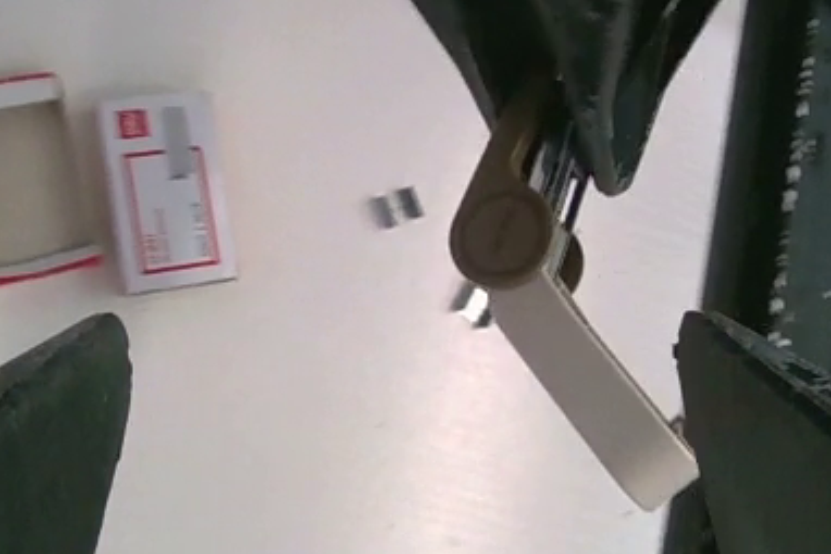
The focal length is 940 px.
### What gripper opening do I need for the red-and-white box @ [162, 155]? A rough figure will do.
From the image, the width of the red-and-white box @ [162, 155] is estimated at 0.04 meters.

### What's the overall length of the red-and-white box @ [162, 155]? A rough figure will do.
The longest visible dimension of the red-and-white box @ [162, 155] is 0.07 meters.

